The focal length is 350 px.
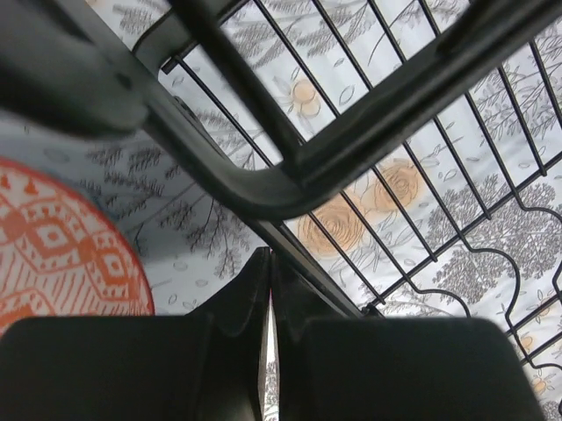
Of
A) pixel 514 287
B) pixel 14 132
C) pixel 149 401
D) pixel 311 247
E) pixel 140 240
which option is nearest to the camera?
pixel 149 401

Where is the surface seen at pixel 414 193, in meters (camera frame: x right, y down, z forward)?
(0.079, -0.011, 0.193)

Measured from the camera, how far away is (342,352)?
0.104 feet

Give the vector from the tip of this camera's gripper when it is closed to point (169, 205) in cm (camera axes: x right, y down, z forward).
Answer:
(-4.9, -2.2, 1.8)

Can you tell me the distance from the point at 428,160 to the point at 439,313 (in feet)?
0.358

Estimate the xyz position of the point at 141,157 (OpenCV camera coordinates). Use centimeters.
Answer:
(-6.0, -2.6, 15.6)

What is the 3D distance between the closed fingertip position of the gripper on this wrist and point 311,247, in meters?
0.047

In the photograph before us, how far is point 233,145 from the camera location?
163 millimetres

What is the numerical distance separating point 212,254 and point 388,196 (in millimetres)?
101

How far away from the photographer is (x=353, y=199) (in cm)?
18.6

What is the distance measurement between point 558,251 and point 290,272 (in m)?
0.225

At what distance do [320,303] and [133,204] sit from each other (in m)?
0.113

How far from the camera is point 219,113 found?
0.156 metres

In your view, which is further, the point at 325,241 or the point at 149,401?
the point at 325,241

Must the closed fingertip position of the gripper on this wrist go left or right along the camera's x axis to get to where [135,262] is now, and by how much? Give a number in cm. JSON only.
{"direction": "left", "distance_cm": 5.9}

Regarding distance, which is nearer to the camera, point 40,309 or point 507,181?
point 40,309

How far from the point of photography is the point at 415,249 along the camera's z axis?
207 mm

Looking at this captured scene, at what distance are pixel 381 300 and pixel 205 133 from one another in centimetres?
14.6

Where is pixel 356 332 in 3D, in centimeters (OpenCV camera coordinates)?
(0.8, 1.1, 3.3)

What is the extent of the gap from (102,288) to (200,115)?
0.091 metres

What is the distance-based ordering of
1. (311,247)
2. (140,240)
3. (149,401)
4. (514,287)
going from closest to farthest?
(149,401), (140,240), (311,247), (514,287)

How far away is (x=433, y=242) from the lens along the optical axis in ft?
0.681

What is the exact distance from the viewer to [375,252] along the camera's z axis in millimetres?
202

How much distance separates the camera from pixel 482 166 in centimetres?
19.5

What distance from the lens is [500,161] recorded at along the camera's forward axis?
19.7 centimetres

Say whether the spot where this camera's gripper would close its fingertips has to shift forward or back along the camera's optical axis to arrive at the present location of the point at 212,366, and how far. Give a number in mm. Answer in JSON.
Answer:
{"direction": "back", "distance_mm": 111}

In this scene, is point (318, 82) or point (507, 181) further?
point (507, 181)
